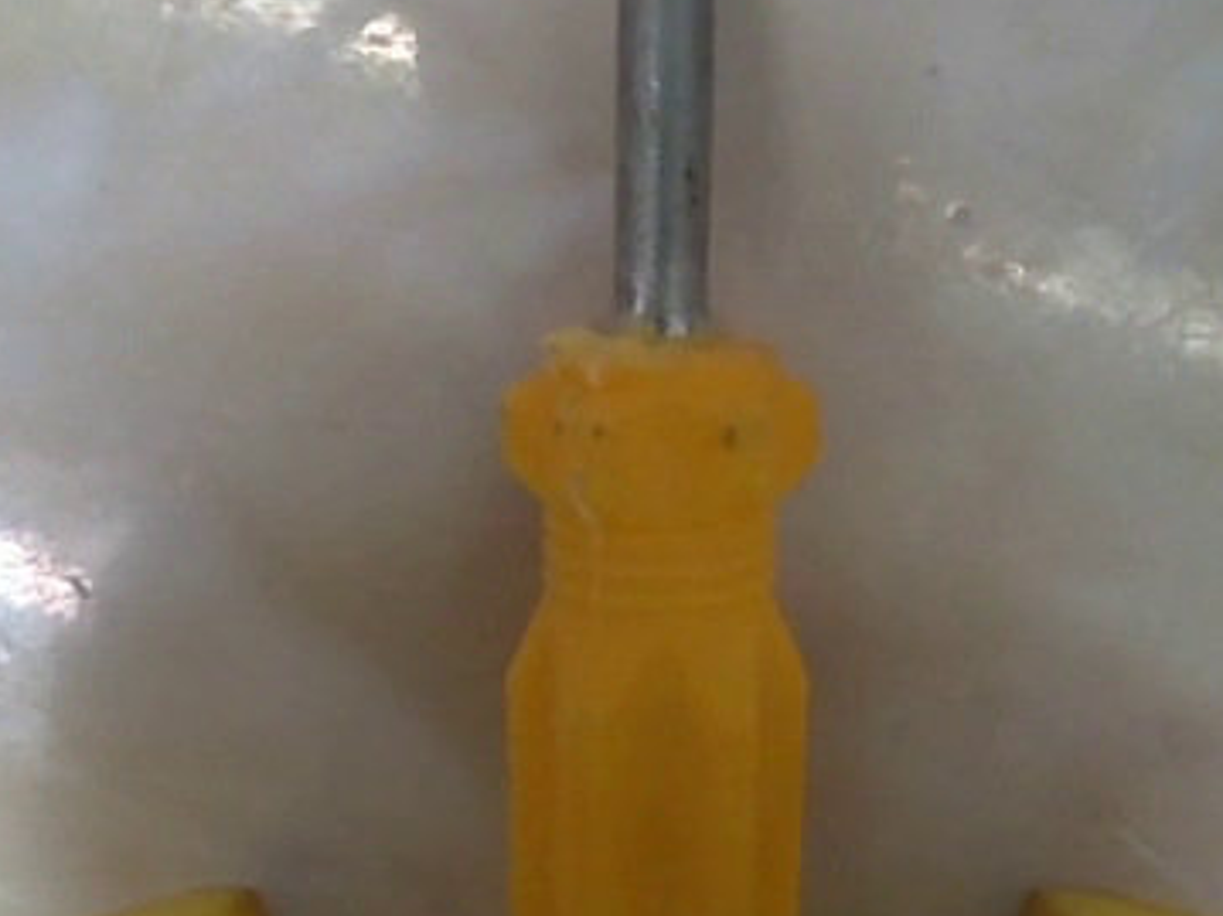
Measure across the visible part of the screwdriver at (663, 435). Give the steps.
Real size: about 1.7 cm
Endpoints: (505, 435), (815, 435)
Apparent size = 815 - 505 = 310 px
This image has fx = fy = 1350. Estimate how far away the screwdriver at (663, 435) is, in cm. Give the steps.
Distance from the camera = focal length * real size / apparent size = 1350 * 1.7 / 310 = 7.4 cm
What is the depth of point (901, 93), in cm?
8.0
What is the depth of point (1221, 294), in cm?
8.2
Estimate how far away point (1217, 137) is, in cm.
8.0
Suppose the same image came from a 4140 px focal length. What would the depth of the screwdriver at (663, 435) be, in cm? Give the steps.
Distance from the camera = focal length * real size / apparent size = 4140 * 1.7 / 310 = 22.7 cm
